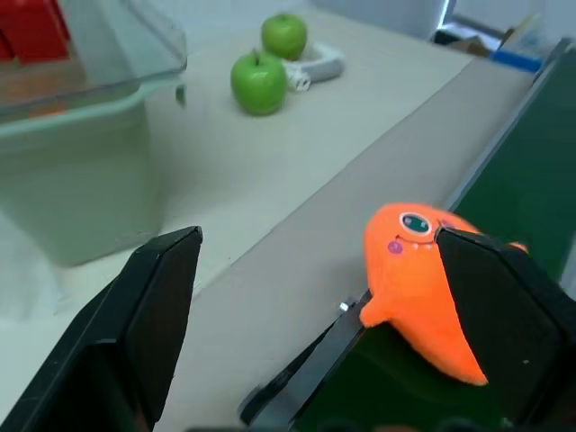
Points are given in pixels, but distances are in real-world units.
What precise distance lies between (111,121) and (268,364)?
20.1 cm

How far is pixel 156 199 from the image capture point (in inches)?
12.32

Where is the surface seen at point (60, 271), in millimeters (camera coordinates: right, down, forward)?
(-200, 48, 309)

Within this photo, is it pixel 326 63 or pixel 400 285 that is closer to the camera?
pixel 400 285

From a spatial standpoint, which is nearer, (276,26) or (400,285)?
(400,285)

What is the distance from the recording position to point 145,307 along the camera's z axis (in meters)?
0.07

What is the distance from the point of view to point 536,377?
0.210 feet

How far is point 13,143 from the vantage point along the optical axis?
209 millimetres

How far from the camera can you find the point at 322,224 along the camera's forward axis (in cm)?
36.0

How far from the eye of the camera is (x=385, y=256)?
0.658 ft

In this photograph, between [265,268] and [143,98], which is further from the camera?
[265,268]

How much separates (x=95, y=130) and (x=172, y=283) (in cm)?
19.3

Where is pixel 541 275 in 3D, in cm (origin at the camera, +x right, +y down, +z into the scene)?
(5.1, 1.2, 7.0)

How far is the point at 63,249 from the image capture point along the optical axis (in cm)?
29.6

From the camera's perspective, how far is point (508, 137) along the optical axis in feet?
1.17

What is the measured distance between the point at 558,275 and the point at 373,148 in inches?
10.13

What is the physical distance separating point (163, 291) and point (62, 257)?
0.28 meters

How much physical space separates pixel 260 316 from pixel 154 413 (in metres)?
0.22

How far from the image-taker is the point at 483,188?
0.995 feet

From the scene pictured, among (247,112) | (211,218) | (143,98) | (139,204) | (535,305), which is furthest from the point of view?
(247,112)

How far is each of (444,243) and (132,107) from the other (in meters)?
0.21

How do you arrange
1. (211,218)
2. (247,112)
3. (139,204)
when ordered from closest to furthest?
(139,204), (211,218), (247,112)

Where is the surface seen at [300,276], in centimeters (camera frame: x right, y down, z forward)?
(1.1, 5.3, 31.5)
